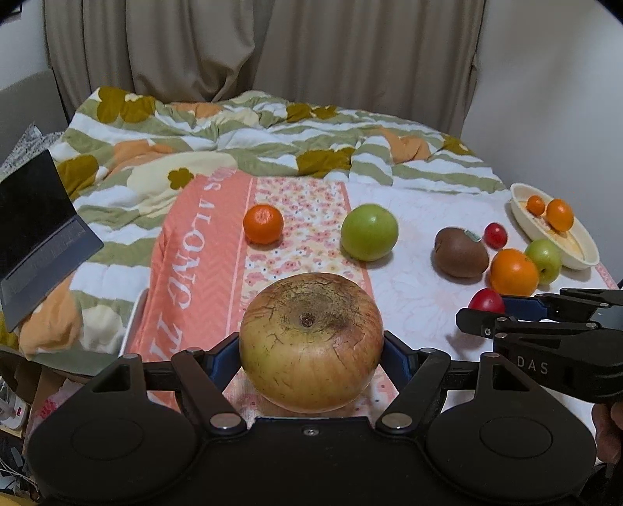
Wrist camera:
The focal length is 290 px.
Query: Compute the depth of the spot at (164,385) in camera coordinates. (Unit: cm) Leave out the unit.
Result: 8.8
Query: Please compute the straight-line distance between the spot at (127,363) and the big apple @ (311,341). (Unit: cm) Leave out the unit.
Result: 7.0
Query: The spot at (405,151) — depth in cm? Leave out the unit.
Result: 87.0
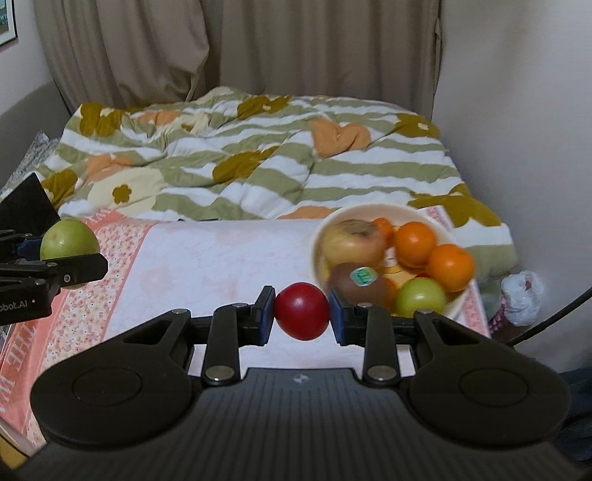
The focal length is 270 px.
Query: Compute the depth of the yellowish apple @ (352,241) in camera coordinates. (Unit: cm) Leave out the unit.
Result: 28.5
Query: Please compute the straight-line distance between the pale floral sheet @ (207,266) and the spot at (173,27). (Unit: cm) Leave out the unit.
Result: 119.7
Query: The small green apple @ (420,296) — depth in cm? Leave out the unit.
Result: 24.2
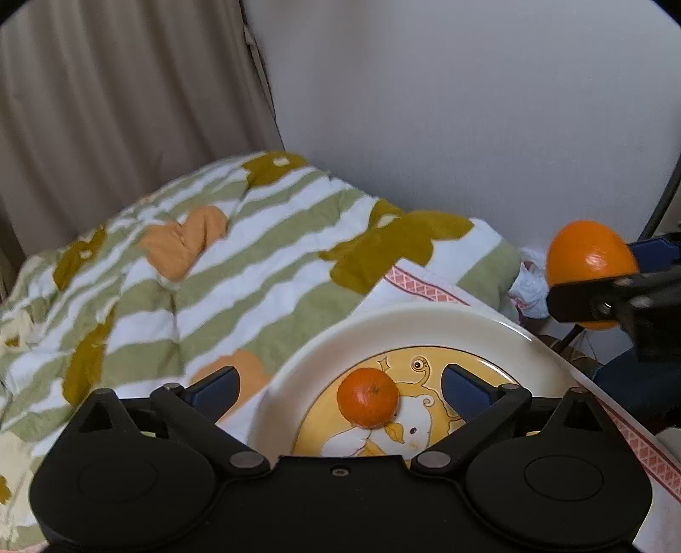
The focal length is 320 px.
Query: Compute the depth of the spot at (404,252) in camera coordinates. (Unit: cm) Leave out the unit.
Result: 42.2
Query: Please compute the straight-line distance between the small mandarin @ (368,397) and the green-striped quilt @ (204,272). (Unit: cm) Leave out the unit.
Result: 52.3
Query: The wall @ (468,106) — depth in cm? Leave out the unit.
Result: 52.0
